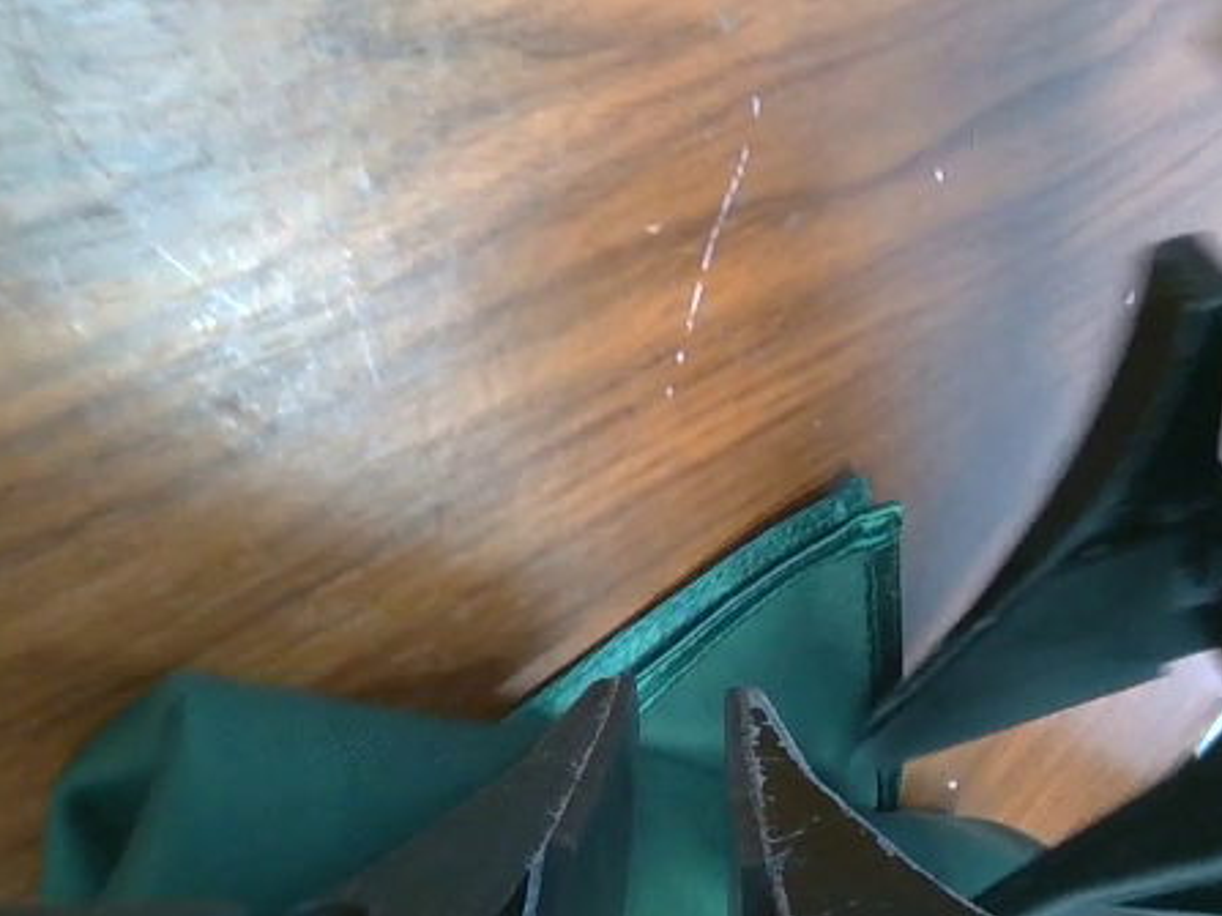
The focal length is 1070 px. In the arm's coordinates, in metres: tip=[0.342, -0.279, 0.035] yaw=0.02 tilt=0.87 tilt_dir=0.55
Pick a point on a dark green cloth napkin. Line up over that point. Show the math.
Dark green cloth napkin: pixel (222, 794)
Going straight down, the gripper lands at: (570, 644)
Offset right in the image ≈ -0.057 m
Offset up in the image ≈ 0.010 m (measured parallel to the ground, though from here the point appears below the landing spot)
Image right, in the arm's axes = (cos(yaw), sin(yaw)) = (cos(0.02), sin(0.02)) = (1.000, 0.020)
Image up, in the arm's axes = (-sin(yaw), cos(yaw)) = (-0.020, 1.000)
Move = offset right × image right + offset up × image up = -0.057 × (1.000, 0.020) + 0.010 × (-0.020, 1.000) = (-0.057, 0.009) m
New position = tip + move = (0.342, -0.279) + (-0.057, 0.009) = (0.285, -0.270) m
Length of the move = √((-0.057)² + 0.009²) = 0.058 m
Lined up to begin with (within 0.02 m)? 0.058 ≥ 0.02, so no
